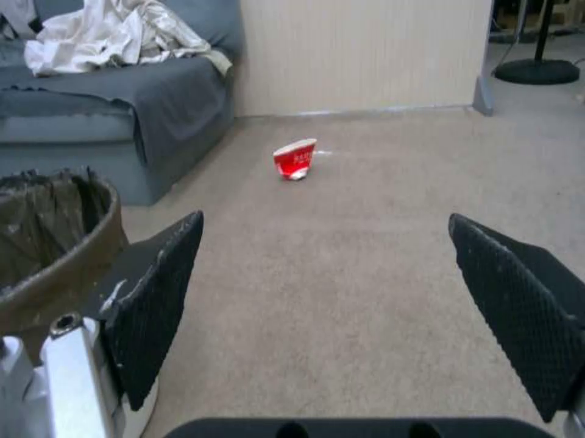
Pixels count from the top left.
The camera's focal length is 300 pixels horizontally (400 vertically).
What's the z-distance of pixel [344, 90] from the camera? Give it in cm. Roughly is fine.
It's about 142 cm away.
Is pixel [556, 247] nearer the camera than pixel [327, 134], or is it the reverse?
It's pixel [556, 247].
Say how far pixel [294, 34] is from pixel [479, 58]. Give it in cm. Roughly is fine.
I get 82 cm.
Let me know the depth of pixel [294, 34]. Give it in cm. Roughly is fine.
That's 137 cm.
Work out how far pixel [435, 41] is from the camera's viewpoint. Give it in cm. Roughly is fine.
129 cm or so.
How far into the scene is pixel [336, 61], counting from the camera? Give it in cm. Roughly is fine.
Maybe 138 cm.
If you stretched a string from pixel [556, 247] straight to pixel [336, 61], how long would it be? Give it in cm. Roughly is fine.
Best guess: 103 cm.
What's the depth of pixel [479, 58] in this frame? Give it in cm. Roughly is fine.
Approximately 129 cm.
